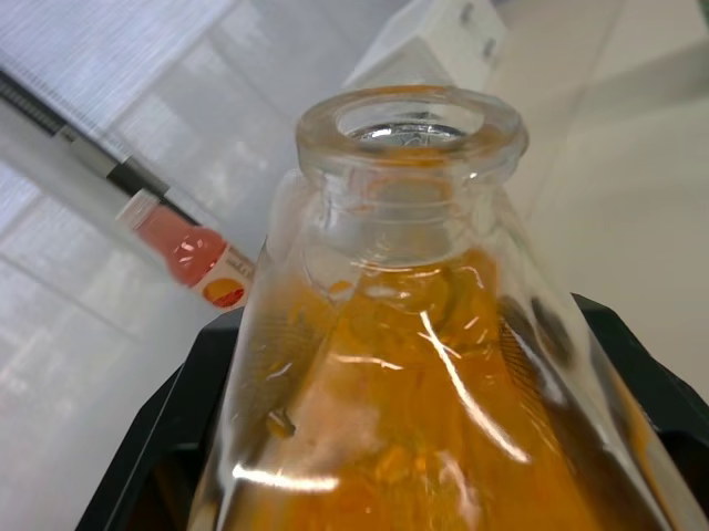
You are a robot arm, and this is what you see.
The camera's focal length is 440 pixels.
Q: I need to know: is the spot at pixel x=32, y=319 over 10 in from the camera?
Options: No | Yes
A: Yes
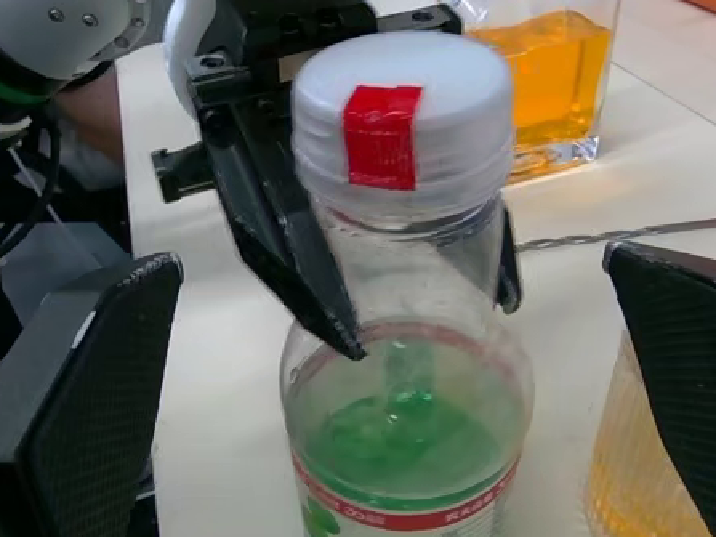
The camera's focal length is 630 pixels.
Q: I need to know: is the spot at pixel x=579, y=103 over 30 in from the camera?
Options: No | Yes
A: No
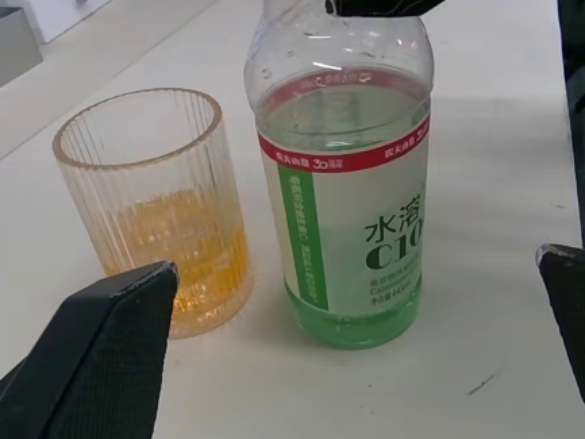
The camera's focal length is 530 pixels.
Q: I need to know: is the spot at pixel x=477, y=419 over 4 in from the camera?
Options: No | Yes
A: Yes
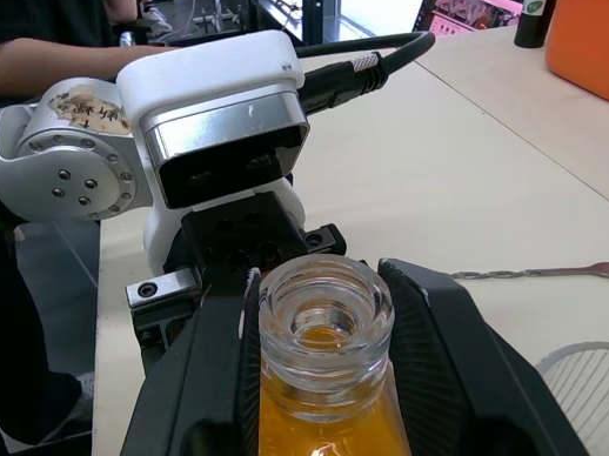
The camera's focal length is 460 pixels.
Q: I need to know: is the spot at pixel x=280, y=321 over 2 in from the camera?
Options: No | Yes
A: Yes
